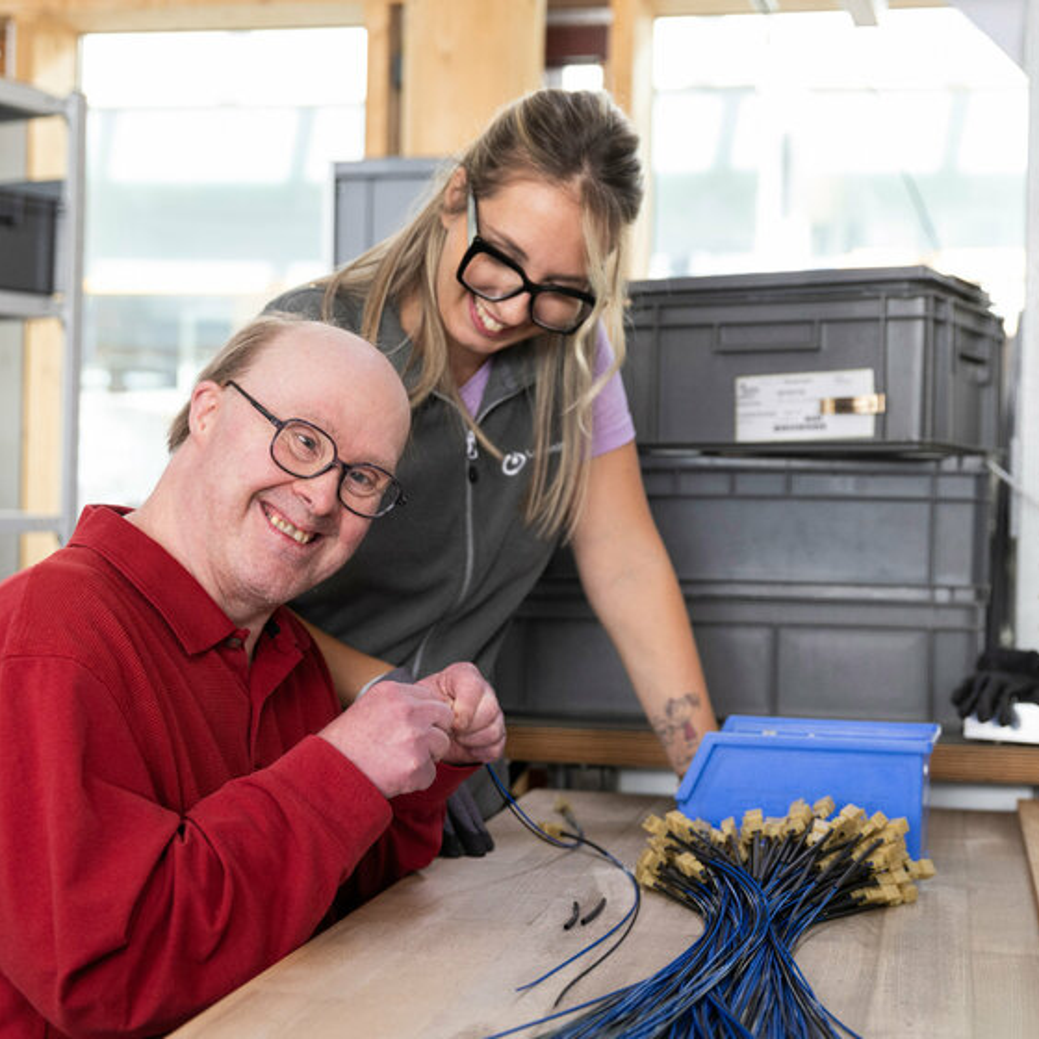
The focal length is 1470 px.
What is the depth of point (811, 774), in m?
1.397
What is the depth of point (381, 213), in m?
2.393
